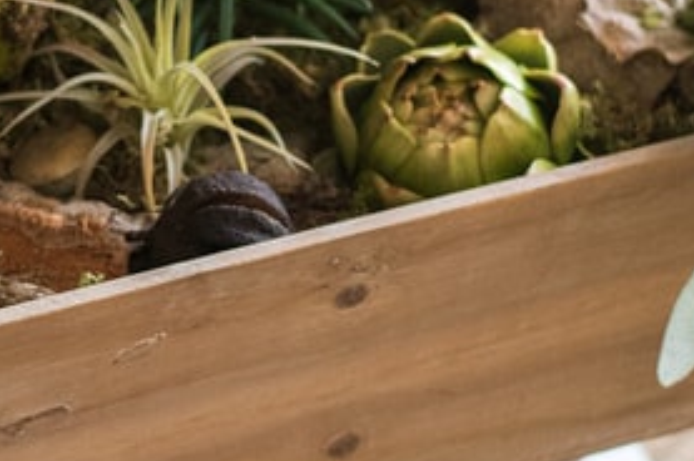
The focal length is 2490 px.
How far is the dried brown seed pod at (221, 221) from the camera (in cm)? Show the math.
Edge pixels: (128, 259), (290, 216)
Physical span ≈ 7.7 cm
Span in pixels = √((290 - 128)² + (259 - 216)²) = 168 px
Depth = focal length × physical span / span in pixels = 2490 × 7.7 / 168 = 114.1 cm
